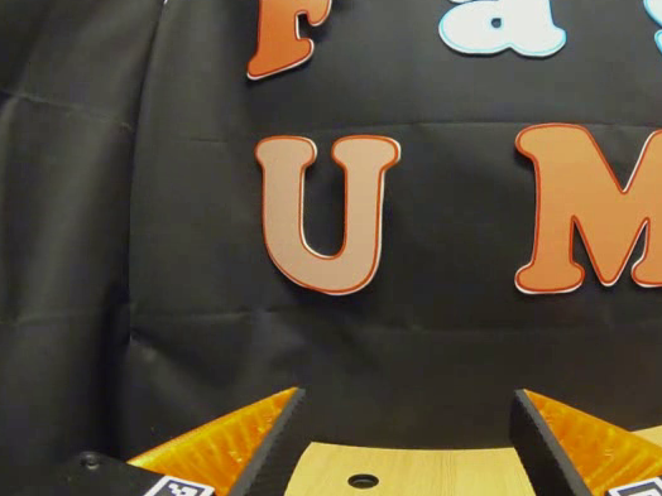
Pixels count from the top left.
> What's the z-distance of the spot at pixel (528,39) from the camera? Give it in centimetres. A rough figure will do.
59 cm
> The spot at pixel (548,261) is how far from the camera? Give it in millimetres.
613 mm
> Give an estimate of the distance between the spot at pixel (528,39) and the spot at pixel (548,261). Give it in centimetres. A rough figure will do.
47 cm
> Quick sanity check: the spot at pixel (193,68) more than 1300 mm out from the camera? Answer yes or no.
No
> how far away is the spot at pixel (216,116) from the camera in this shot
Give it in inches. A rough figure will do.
32 in
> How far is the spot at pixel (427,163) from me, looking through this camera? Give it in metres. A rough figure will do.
0.67 m
